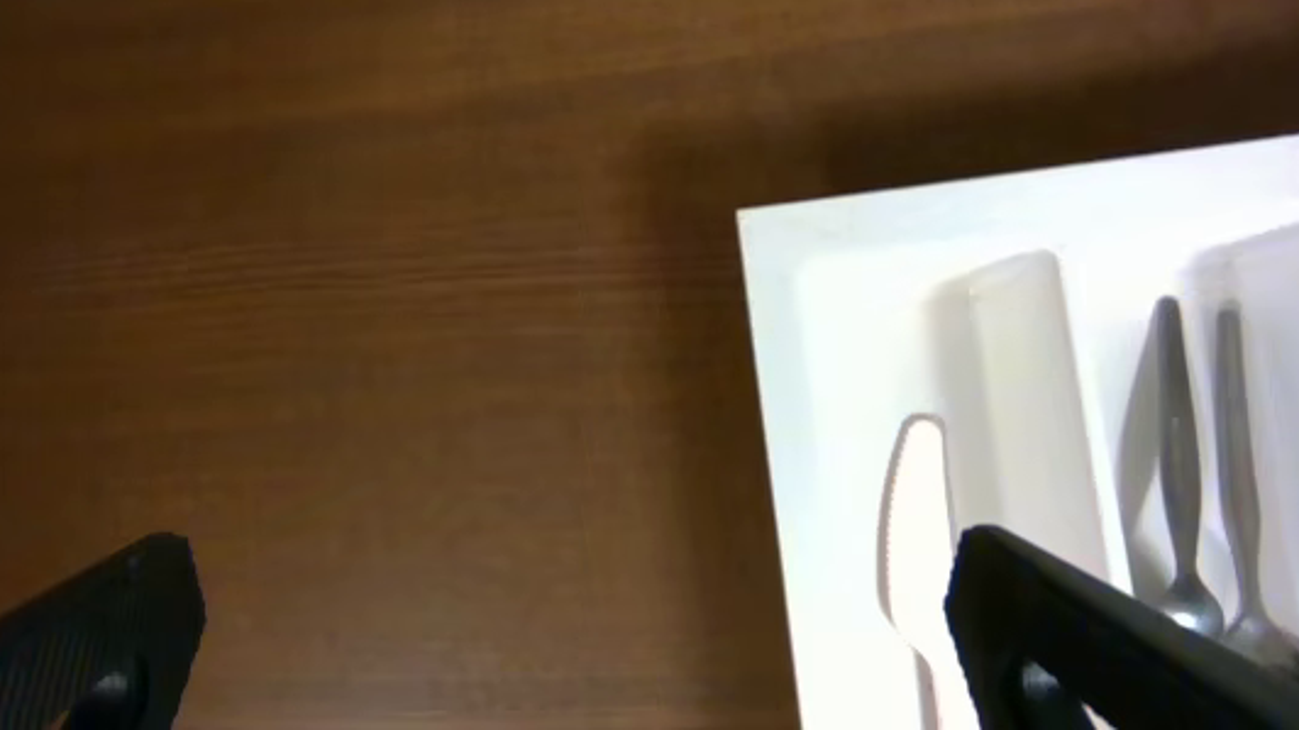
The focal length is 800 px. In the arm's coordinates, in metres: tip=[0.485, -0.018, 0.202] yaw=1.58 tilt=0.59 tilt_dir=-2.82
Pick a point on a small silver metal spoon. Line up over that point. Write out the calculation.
Small silver metal spoon: pixel (1248, 633)
Spot straight below the gripper: (691, 440)
Error right in the picture ≈ 0.181 m
Error up in the picture ≈ -0.059 m
Picture right, in the arm's axes = (cos(yaw), sin(yaw)) = (cos(1.58), sin(1.58)) = (-0.009, 1.000)
Picture up, in the arm's axes = (-sin(yaw), cos(yaw)) = (-1.000, -0.009)
Move = error right * picture right + error up * picture up = 0.181 * (-0.009, 1.000) + (-0.059) * (-1.000, -0.009) = (0.057, 0.182) m
Target = tip + move = (0.485, -0.018) + (0.057, 0.182) = (0.542, 0.164) m
Distance to move = sqrt(0.057^2 + 0.182^2) = 0.191 m
Lined up already (within 0.02 m)? 0.191 >= 0.02, so no
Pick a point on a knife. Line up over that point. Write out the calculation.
Knife: pixel (916, 523)
Spot straight below the gripper: (691, 440)
Error right in the picture ≈ 0.080 m
Error up in the picture ≈ -0.028 m
Picture right, in the arm's axes = (cos(yaw), sin(yaw)) = (cos(1.58), sin(1.58)) = (-0.009, 1.000)
Picture up, in the arm's axes = (-sin(yaw), cos(yaw)) = (-1.000, -0.009)
Move = error right * picture right + error up * picture up = 0.080 * (-0.009, 1.000) + (-0.028) * (-1.000, -0.009) = (0.027, 0.080) m
Target = tip + move = (0.485, -0.018) + (0.027, 0.080) = (0.512, 0.062) m
Distance to move = sqrt(0.027^2 + 0.080^2) = 0.084 m
Lined up already (within 0.02 m)? 0.084 >= 0.02, so no
